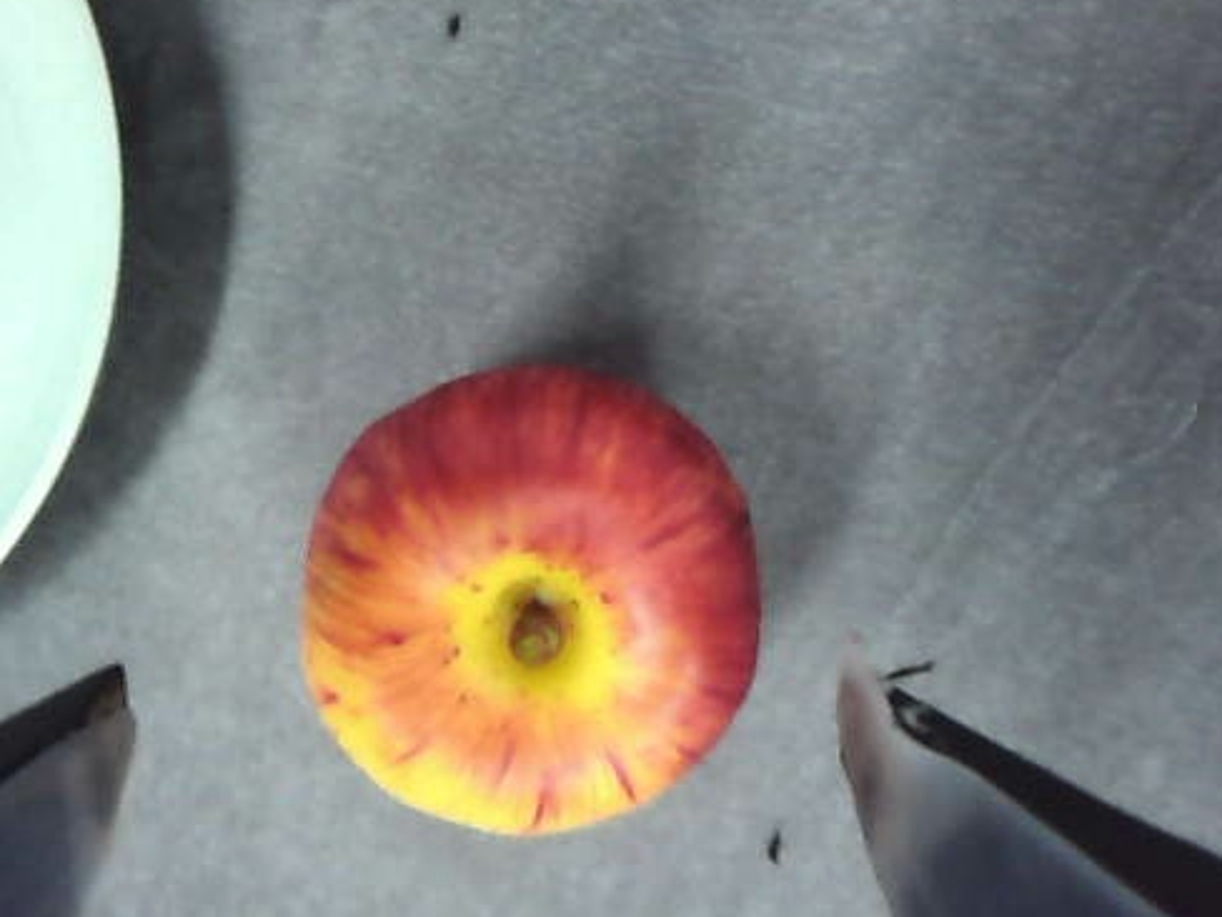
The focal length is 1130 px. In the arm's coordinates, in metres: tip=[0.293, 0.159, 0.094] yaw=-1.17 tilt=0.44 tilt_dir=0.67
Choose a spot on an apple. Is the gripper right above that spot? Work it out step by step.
Apple: pixel (534, 590)
Where the gripper would land: (514, 676)
Offset right in the image ≈ 0.002 m
Offset up in the image ≈ 0.013 m
Image right, in the arm's axes = (cos(yaw), sin(yaw)) = (cos(-1.17), sin(-1.17)) = (0.390, -0.921)
Image up, in the arm's axes = (-sin(yaw), cos(yaw)) = (0.921, 0.390)
Move = offset right × image right + offset up × image up = 0.002 × (0.390, -0.921) + 0.013 × (0.921, 0.390) = (0.013, 0.003) m
Target = tip + move = (0.293, 0.159) + (0.013, 0.003) = (0.306, 0.162) m
Distance to move = √(0.013² + 0.003²) = 0.013 m
Lined up (within 0.02 m)? 0.013 < 0.02, so yes
